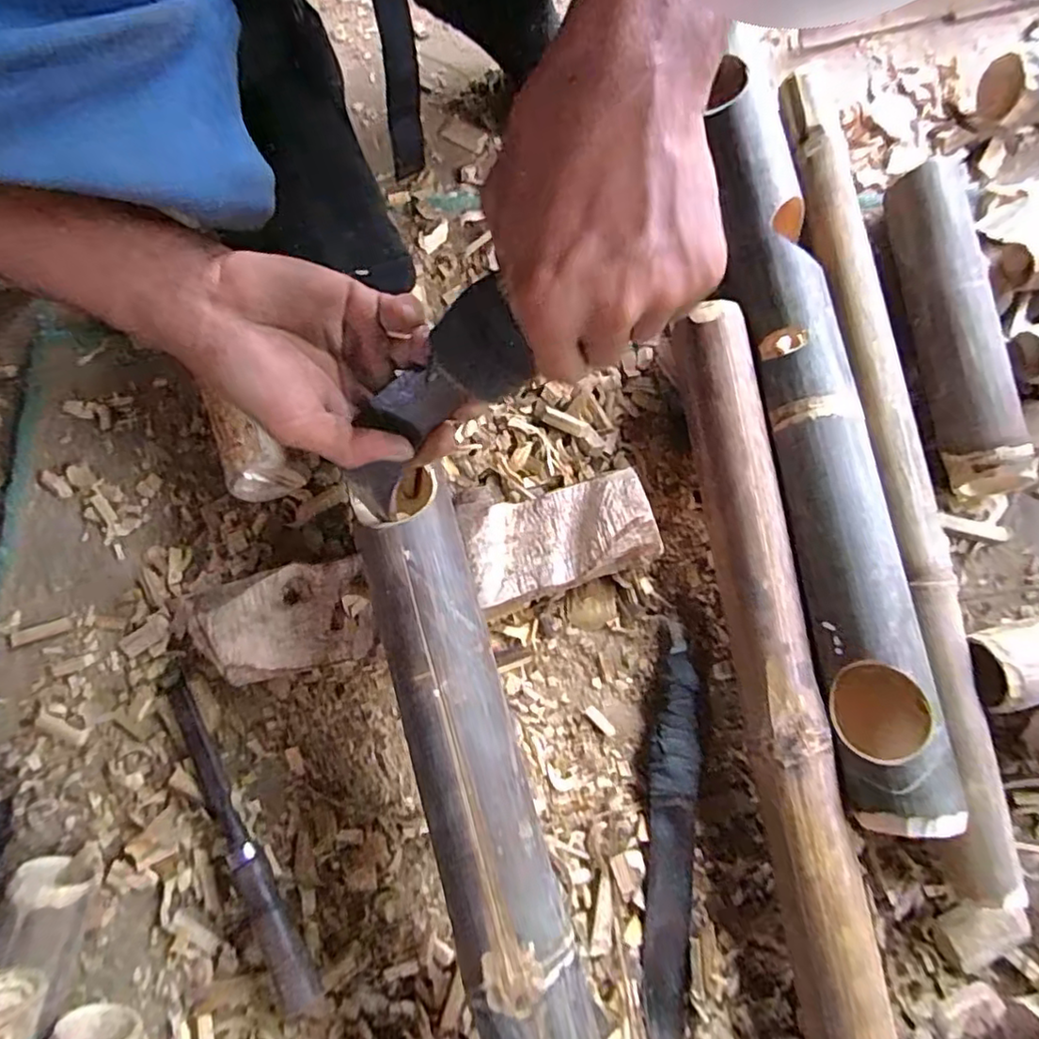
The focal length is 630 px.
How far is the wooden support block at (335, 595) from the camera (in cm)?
46.9
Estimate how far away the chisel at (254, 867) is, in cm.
44.4
